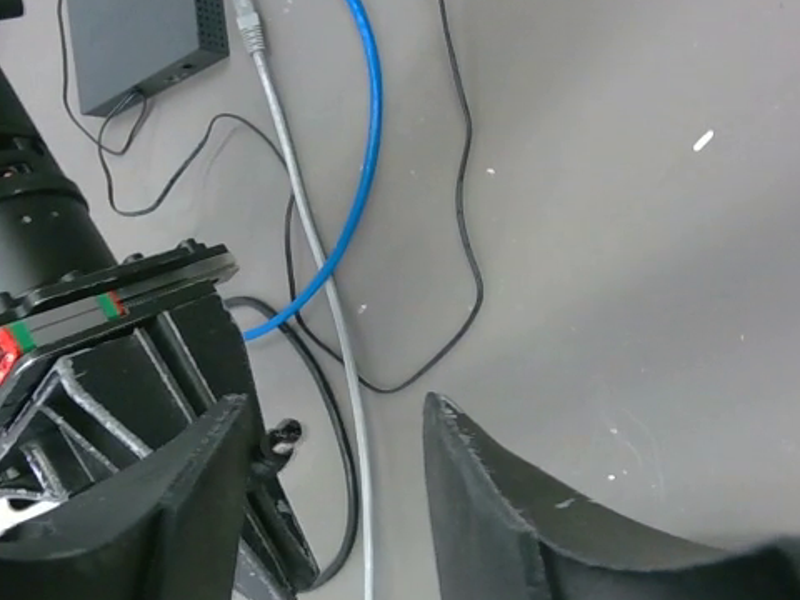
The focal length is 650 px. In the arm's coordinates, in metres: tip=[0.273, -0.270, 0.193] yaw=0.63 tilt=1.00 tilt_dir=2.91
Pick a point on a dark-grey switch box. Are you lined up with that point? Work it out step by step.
Dark-grey switch box: at (147, 24)
Where the gripper would land if it went straight down: (642, 321)
Gap right in the image ≈ -0.318 m
Gap up in the image ≈ 0.174 m
Image right, in the arm's axes = (cos(yaw), sin(yaw)) = (cos(0.63), sin(0.63)) = (0.808, 0.589)
Image up, in the arm's axes = (-sin(yaw), cos(yaw)) = (-0.589, 0.808)
Move = gap right · image right + gap up · image up = -0.318 · (0.808, 0.589) + 0.174 · (-0.589, 0.808) = (-0.359, -0.047) m
New position = tip + move = (0.273, -0.270) + (-0.359, -0.047) = (-0.086, -0.317) m
Distance to move = √((-0.359)² + (-0.047)²) = 0.362 m
Lined up (within 0.02 m)? 0.362 ≥ 0.02, so no
